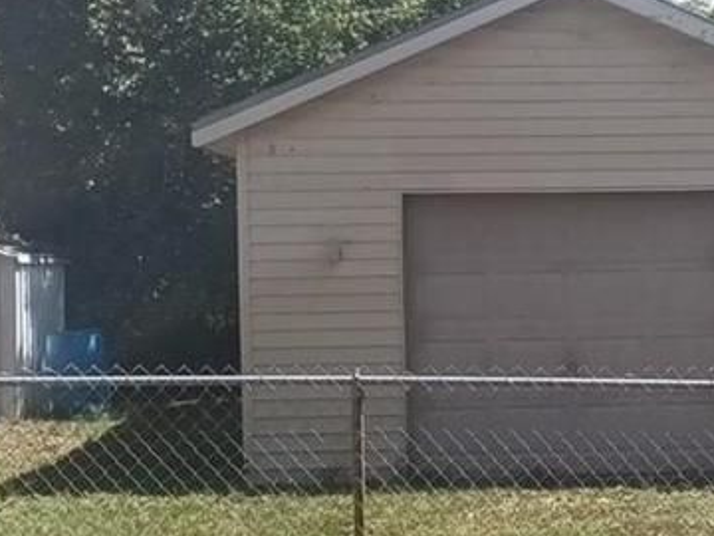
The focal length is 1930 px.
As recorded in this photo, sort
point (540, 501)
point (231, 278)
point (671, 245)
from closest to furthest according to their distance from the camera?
point (540, 501)
point (671, 245)
point (231, 278)

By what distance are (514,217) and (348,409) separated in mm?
1809

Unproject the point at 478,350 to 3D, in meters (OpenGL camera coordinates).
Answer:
(0.87, -0.59, -13.67)

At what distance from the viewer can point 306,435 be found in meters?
13.6

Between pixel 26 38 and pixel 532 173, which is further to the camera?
pixel 26 38

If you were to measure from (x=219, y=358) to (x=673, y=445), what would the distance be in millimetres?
8736

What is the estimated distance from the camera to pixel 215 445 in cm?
1564

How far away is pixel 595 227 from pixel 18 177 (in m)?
12.3

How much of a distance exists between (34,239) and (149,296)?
220 cm

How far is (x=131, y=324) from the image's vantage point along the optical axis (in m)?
22.8

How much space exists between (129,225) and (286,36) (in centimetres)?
302

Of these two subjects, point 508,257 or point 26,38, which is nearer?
point 508,257

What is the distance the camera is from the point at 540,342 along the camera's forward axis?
1368cm

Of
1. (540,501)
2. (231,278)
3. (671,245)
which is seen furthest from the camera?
(231,278)

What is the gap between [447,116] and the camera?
13.5 meters

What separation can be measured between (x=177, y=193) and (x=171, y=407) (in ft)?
17.6

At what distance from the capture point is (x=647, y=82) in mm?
13520

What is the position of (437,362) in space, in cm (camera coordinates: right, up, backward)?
(57, -67, -1366)

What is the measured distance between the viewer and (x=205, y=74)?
77.4 ft

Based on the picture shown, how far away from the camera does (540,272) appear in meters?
13.7

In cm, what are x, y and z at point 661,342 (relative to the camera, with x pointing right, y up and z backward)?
(218, -53, -1369)

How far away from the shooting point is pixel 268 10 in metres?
23.6

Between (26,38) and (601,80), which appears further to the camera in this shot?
(26,38)
